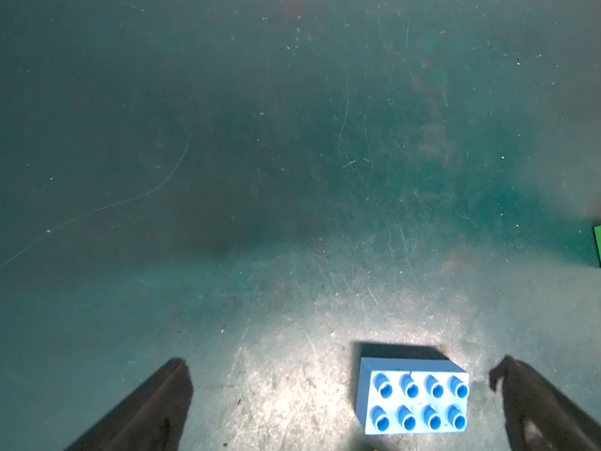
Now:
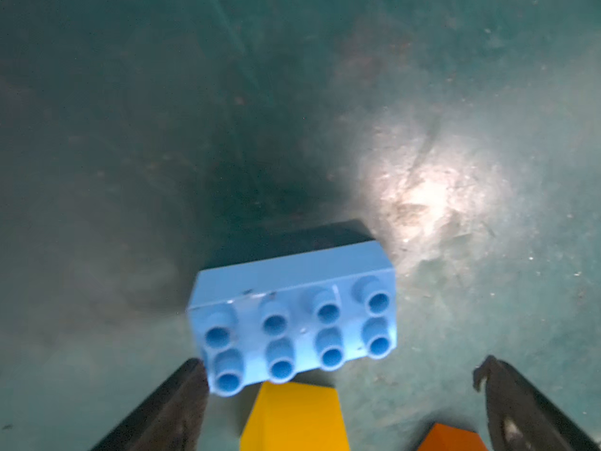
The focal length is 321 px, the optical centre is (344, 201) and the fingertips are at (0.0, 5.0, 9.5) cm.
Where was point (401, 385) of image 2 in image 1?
out of view
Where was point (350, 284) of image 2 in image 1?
[447, 377]
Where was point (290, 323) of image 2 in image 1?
[419, 393]
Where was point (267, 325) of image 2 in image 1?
[408, 391]
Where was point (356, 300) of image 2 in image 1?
[450, 388]
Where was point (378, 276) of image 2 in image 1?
[460, 376]
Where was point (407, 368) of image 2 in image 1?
out of view
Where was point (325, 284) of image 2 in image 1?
[435, 375]
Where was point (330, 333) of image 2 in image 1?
[433, 409]
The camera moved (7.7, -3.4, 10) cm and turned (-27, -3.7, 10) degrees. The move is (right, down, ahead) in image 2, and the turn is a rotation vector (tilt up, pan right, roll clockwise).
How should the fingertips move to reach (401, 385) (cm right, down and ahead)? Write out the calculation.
In image 1: out of view, so can't triangulate
Depth by eye ≈ 14.4 cm
Right of the camera ≈ 2.6 cm
Down from the camera ≈ 7.7 cm
From the fingertips = (right, down, depth) − fingertips = (2.6, 7.7, 14.4) − (0.0, 5.0, 9.5) = (2.6, 2.7, 4.9) cm
Is that point where the fingertips would close? no
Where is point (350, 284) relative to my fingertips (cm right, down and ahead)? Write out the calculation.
In image 1: (447, 377)
Lens distortion: small
Without the rotation = (447, 377) rotated by (27, 3.7, -10) degrees = (471, 194)
Disparity in x = 471 − 350 = 121 px
Pixels from centre = 471 − 344 = 127 px
Depth = (focal length × move right − pixels from centre × move ahead) ÷ disparity = (321 × 7.7 − 127 × 10) ÷ 121 = (2471.7 − 1270) ÷ 121 = 1201.7 ÷ 121 = 9.9 cm
Right of the camera ≈ 0.2 cm
Down from the camera ≈ 2.4 cm
From the fingertips = (right, down, depth) − fingertips = (0.2, 2.4, 9.9) − (0.0, 5.0, 9.5) = (0.2, -2.6, 0.4) cm
Is that point where the fingertips would close? no
